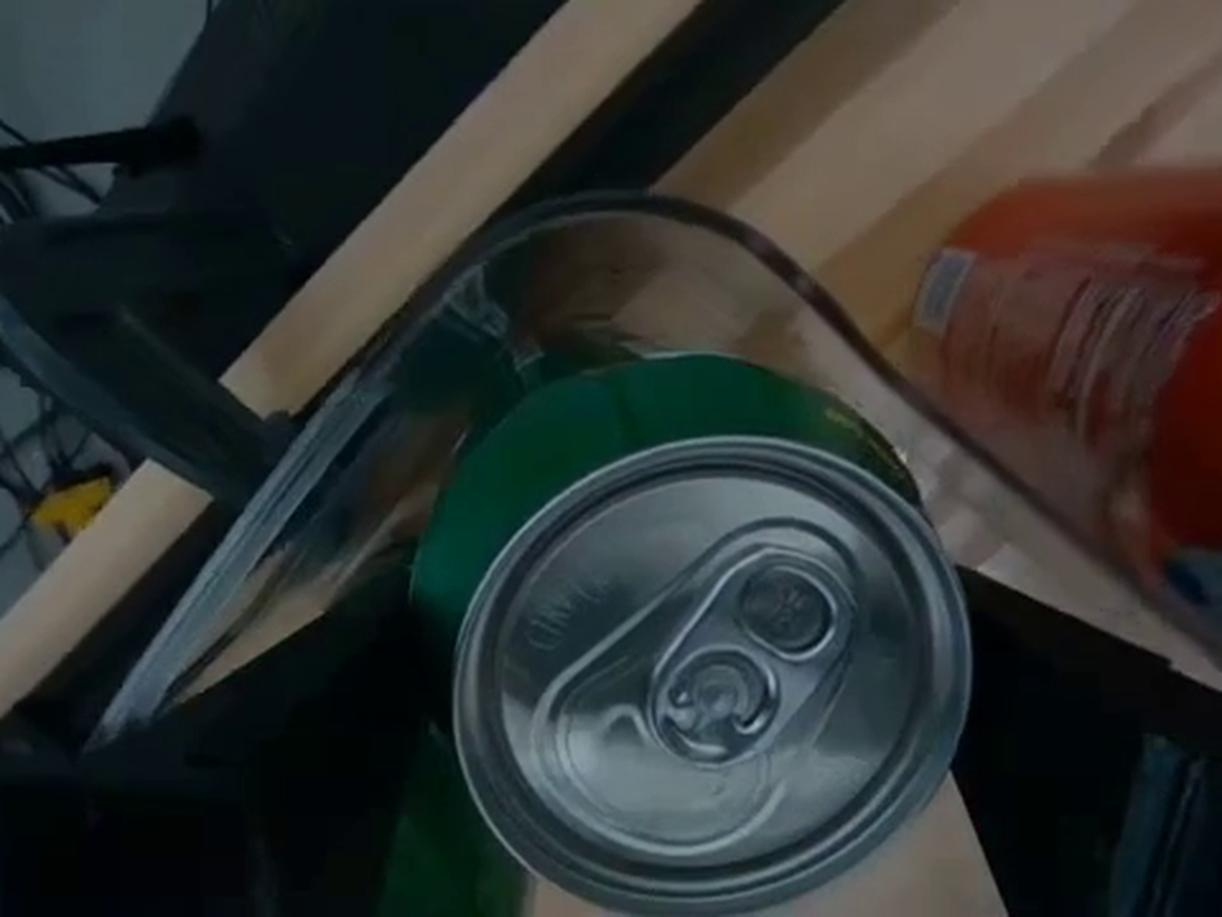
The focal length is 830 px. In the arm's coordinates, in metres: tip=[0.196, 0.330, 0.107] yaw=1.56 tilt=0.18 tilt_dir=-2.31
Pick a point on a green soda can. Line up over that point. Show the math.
Green soda can: at (703, 668)
Spot straight below the gripper: (652, 610)
Gap right in the picture ≈ 0.007 m
Gap up in the picture ≈ 0.003 m
Picture right, in the arm's axes = (cos(yaw), sin(yaw)) = (cos(1.56), sin(1.56)) = (0.011, 1.000)
Picture up, in the arm's axes = (-sin(yaw), cos(yaw)) = (-1.000, 0.011)
Move = gap right × picture right + gap up × picture up = 0.007 × (0.011, 1.000) + 0.003 × (-1.000, 0.011) = (-0.003, 0.007) m
Target = tip + move = (0.196, 0.330) + (-0.003, 0.007) = (0.193, 0.337) m
Distance to move = √((-0.003)² + 0.007²) = 0.008 m
Already lined up (within 0.02 m)? 0.008 < 0.02, so yes
